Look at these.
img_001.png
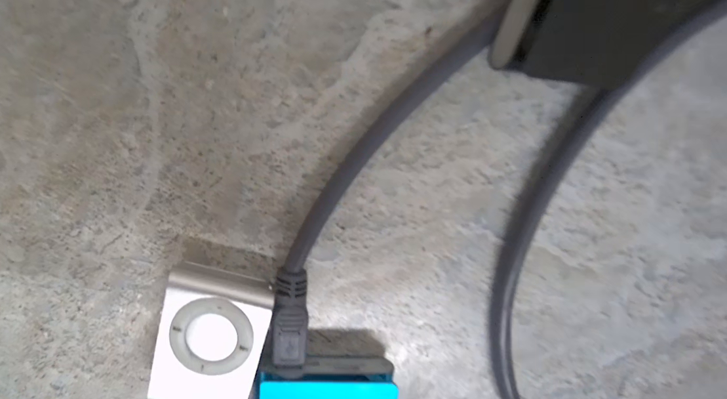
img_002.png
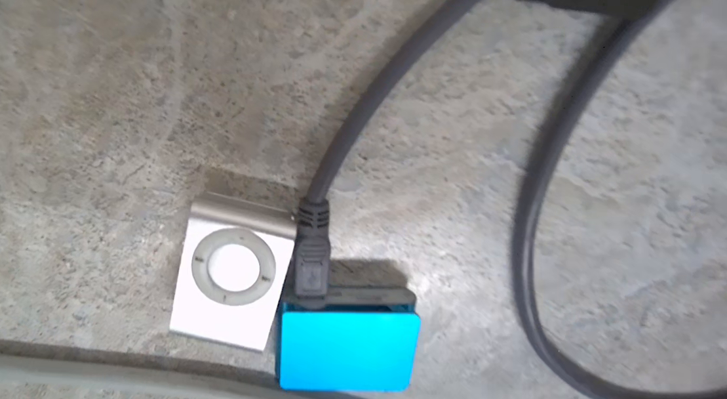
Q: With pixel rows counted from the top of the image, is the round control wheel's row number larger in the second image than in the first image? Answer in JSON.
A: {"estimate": "no"}
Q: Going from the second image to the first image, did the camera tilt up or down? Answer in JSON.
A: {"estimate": "up"}
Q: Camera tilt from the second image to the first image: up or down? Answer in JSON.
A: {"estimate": "up"}
